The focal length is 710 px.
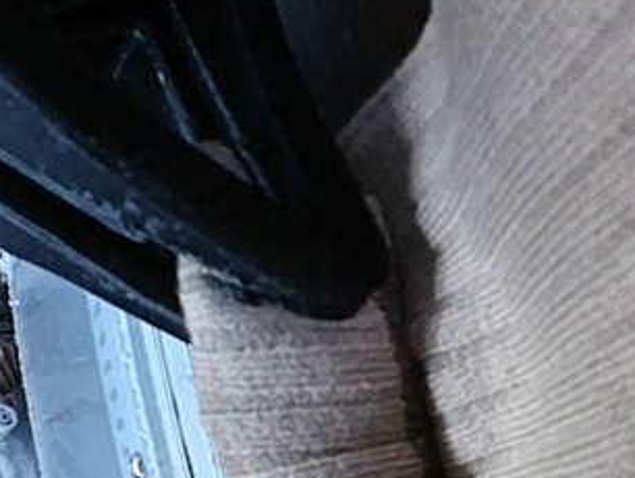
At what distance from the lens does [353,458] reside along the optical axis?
8.0cm

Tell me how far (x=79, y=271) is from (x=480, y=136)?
5.5 centimetres

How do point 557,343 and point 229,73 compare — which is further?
point 229,73

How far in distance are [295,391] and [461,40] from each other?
0.046 meters

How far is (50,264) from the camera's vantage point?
0.093 meters

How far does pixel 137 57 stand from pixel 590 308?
8.2cm

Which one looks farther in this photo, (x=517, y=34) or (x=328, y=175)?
(x=328, y=175)

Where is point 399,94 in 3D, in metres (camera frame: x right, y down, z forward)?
(0.011, -0.020, 0.095)

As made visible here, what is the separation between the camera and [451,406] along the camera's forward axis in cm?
8.5

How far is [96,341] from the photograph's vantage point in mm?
272

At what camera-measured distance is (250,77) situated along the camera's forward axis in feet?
0.311

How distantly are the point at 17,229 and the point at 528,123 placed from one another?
66 millimetres

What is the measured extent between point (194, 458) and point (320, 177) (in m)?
0.127

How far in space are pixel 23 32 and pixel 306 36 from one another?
57mm

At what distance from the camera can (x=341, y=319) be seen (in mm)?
86

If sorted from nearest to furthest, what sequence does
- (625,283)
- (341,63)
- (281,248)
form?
(625,283) < (281,248) < (341,63)

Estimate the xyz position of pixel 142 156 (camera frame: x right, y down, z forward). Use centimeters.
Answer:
(-2.0, -0.9, 7.7)

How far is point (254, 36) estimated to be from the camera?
0.095 metres

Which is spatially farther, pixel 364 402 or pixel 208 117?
pixel 208 117

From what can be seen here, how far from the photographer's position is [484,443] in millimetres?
81

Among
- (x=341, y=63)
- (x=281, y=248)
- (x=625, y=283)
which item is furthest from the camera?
(x=341, y=63)

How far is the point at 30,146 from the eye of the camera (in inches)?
2.97

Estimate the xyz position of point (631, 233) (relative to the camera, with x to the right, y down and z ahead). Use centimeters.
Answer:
(3.0, 0.0, 6.2)
